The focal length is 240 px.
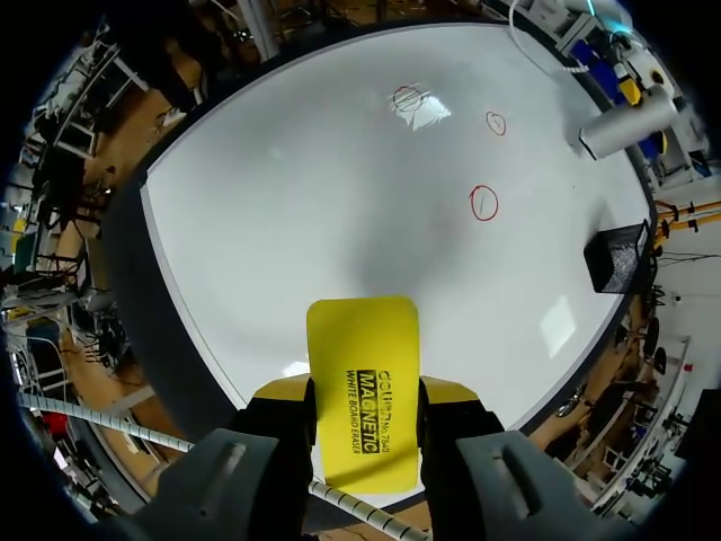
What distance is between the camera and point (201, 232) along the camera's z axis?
0.707 ft

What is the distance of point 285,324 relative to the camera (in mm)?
216

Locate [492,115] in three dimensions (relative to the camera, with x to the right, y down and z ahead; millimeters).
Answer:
(164, -209, 224)

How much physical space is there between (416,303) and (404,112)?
8.37 inches

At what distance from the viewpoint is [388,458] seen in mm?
82

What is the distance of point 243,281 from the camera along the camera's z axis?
21.6cm

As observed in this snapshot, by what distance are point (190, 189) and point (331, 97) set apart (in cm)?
20.2

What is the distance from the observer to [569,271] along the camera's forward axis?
0.729 ft

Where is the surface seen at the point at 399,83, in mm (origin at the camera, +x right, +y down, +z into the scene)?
(41, -239, 223)

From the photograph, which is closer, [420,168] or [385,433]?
[385,433]

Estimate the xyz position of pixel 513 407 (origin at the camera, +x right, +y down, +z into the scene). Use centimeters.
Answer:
(18.1, 16.2, 21.9)

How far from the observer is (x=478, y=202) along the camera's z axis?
22.1 cm

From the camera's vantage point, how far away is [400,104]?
0.222 meters

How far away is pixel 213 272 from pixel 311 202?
12.8 cm

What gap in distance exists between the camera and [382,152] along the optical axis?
22.1 cm

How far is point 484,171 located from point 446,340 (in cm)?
18.7

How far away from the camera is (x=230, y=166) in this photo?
0.715 feet

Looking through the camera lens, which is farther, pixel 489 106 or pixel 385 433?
pixel 489 106

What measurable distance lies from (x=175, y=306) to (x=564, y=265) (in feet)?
1.574

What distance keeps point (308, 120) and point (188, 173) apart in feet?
0.542
